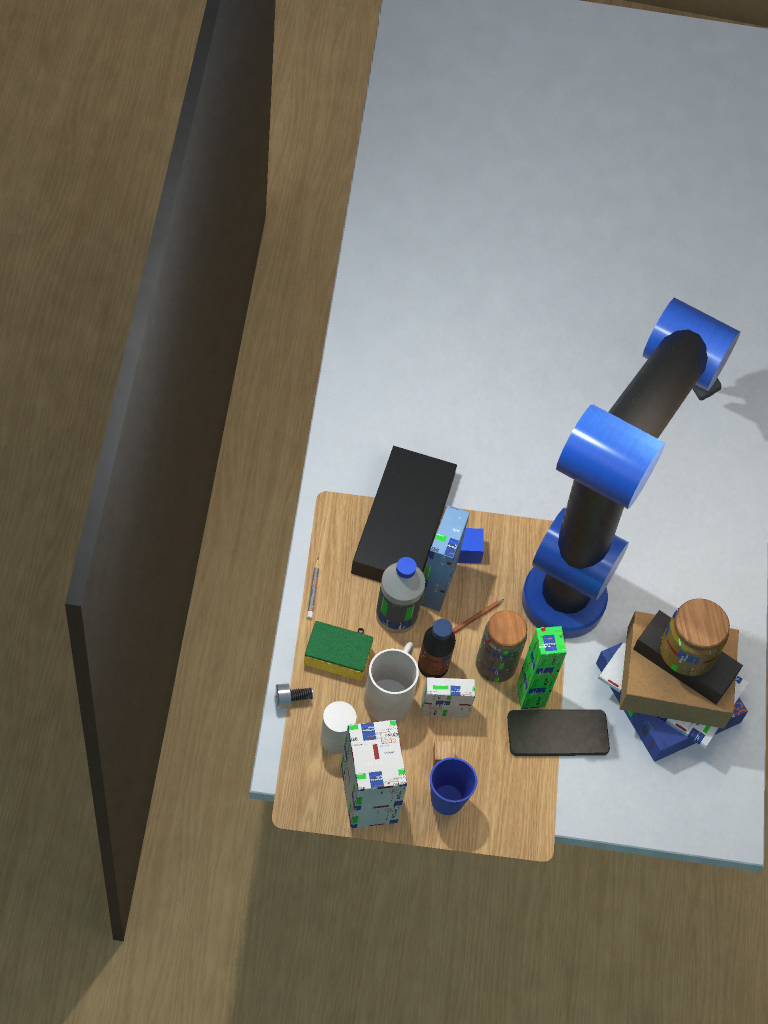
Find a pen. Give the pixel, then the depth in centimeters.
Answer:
(477, 616), 290.9 centimeters

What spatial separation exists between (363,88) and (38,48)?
814 millimetres

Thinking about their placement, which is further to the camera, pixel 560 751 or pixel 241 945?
pixel 241 945

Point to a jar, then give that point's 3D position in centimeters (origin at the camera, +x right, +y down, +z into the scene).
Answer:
(501, 646), at (17.7, 20.3, 275.4)

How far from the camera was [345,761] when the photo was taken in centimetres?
270.6

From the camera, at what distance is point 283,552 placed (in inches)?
153.10

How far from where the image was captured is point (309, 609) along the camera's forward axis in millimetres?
2888

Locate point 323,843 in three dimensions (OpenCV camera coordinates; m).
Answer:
(-0.118, 0.648, 3.572)

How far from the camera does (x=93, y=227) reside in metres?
4.279

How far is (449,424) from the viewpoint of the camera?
3097 millimetres

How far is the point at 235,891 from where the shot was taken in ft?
11.513

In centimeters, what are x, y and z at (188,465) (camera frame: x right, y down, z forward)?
(-35.8, -8.5, 334.4)

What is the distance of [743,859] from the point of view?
275.0 centimetres

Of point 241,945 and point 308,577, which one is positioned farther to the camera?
point 241,945

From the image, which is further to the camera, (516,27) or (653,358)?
(516,27)

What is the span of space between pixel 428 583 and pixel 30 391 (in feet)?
4.949

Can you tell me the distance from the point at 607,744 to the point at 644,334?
79.6 centimetres

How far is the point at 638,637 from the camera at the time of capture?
9.171 ft

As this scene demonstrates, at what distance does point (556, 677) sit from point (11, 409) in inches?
67.84
